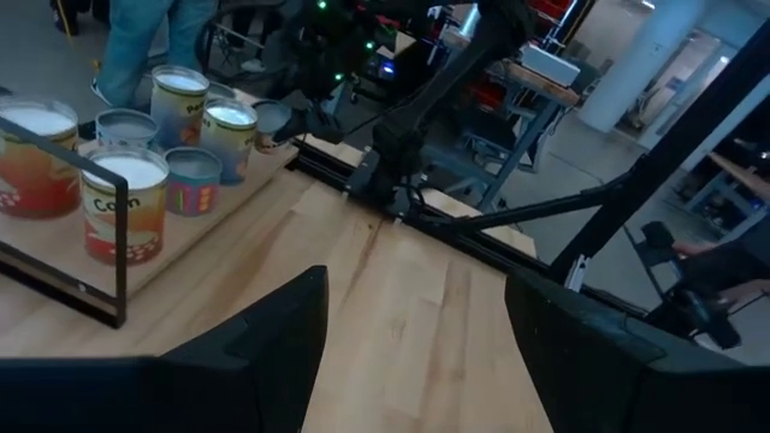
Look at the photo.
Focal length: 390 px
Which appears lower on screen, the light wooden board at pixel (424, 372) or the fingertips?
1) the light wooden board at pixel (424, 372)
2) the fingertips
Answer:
1) the light wooden board at pixel (424, 372)
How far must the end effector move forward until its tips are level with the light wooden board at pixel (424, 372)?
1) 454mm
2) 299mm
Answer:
2) 299mm
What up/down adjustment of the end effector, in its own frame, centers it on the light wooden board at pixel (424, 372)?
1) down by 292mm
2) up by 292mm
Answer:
1) down by 292mm
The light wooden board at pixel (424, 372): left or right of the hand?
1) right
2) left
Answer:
1) right
